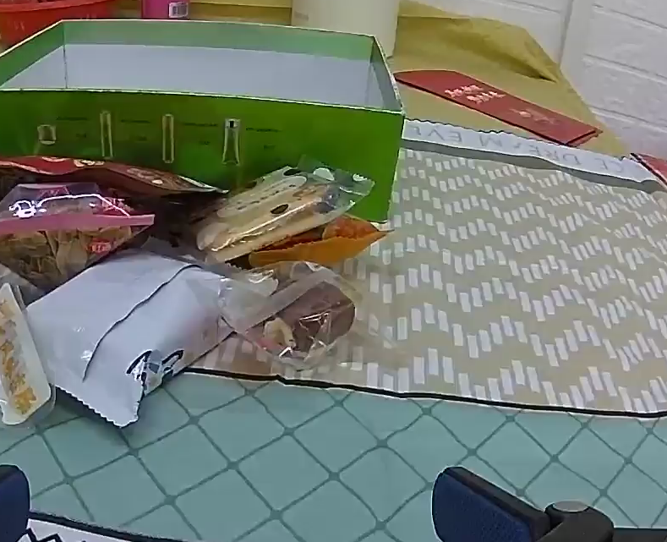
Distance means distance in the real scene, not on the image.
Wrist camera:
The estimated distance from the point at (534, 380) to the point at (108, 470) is 18.7 centimetres.
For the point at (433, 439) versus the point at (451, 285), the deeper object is the point at (451, 285).
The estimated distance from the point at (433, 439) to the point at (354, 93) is 37.2 centimetres.
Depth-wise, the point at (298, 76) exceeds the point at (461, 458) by 29.8 centimetres.
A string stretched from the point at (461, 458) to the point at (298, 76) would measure 38.9 centimetres.
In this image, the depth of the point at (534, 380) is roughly 27.7 centimetres.
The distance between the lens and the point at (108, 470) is 20.3 centimetres.
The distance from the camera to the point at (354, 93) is 53.9 centimetres.
